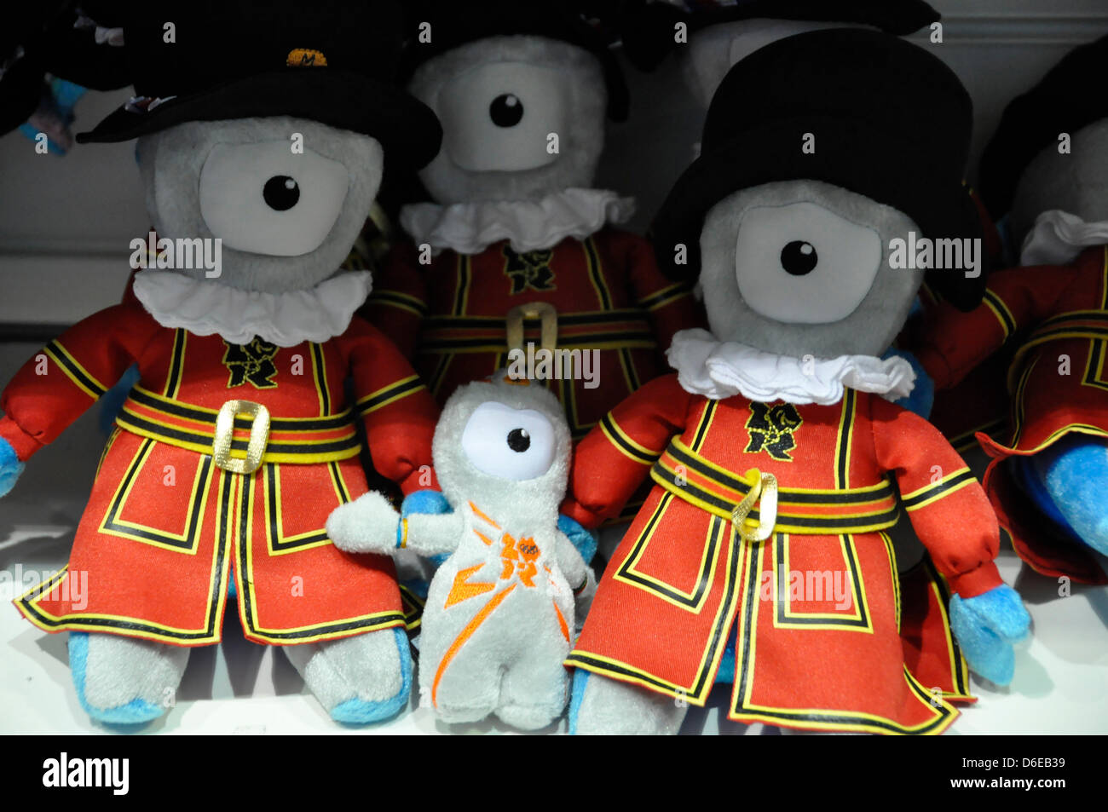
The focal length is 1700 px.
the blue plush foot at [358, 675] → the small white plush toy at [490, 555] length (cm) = 7.3
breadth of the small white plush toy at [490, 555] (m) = 0.097
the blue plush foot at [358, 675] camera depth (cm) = 69.1
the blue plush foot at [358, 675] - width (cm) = 4.7
